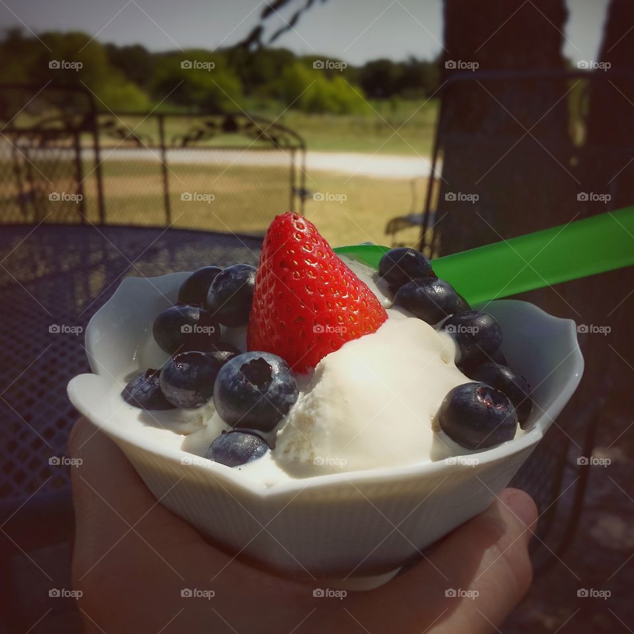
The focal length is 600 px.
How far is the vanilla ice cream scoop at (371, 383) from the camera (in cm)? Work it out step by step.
Opposite edges: (273, 451), (451, 452)
Physical span ~ 3.2 cm
Span in pixels = sqrt((451 - 273)**2 + (452 - 451)**2) = 178 px
Depth = focal length * physical span / span in pixels = 600 * 3.2 / 178 = 10.8 cm
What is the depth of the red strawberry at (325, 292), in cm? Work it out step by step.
Opposite edges: (275, 217), (375, 331)
Physical span ~ 3.2 cm
Span in pixels = sqrt((375 - 275)**2 + (331 - 217)**2) = 152 px
Depth = focal length * physical span / span in pixels = 600 * 3.2 / 152 = 12.6 cm
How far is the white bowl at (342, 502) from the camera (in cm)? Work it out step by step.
Opposite edges: (67, 386), (550, 428)
Physical span ~ 8.3 cm
Span in pixels = sqrt((550 - 67)**2 + (428 - 386)**2) = 485 px
Depth = focal length * physical span / span in pixels = 600 * 8.3 / 485 = 10.3 cm
